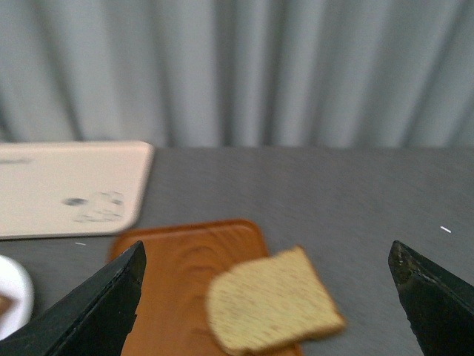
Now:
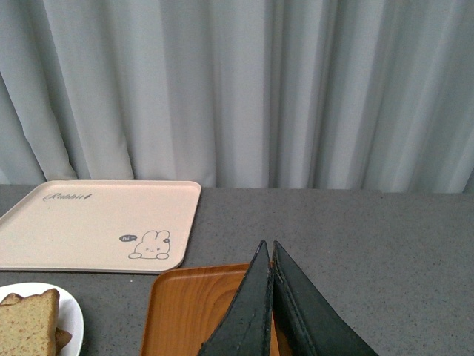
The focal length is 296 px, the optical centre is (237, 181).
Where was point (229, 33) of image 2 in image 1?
out of view
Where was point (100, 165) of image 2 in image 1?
[37, 127]
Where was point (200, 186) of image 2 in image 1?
[151, 146]
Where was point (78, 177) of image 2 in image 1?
[13, 140]
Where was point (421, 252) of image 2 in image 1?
[363, 200]
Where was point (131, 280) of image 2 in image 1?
[80, 243]
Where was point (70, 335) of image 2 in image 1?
[14, 301]
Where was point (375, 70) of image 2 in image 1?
[323, 23]
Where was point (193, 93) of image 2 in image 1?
[136, 45]
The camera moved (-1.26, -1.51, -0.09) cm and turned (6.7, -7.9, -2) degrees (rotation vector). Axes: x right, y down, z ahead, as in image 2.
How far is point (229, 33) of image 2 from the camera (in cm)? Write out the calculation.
In image 1: out of view, so can't triangulate
Depth ≈ 52.6 cm
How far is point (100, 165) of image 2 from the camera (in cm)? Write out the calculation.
In image 1: (37, 127)
Lens distortion: small
Corrected for the turn = (37, 127) rotated by (-6.7, 7.9, 2) degrees = (95, 159)
Parallax in y = 159 - 165 = -6 px, too small to triangulate
Depth ≈ 65.0 cm
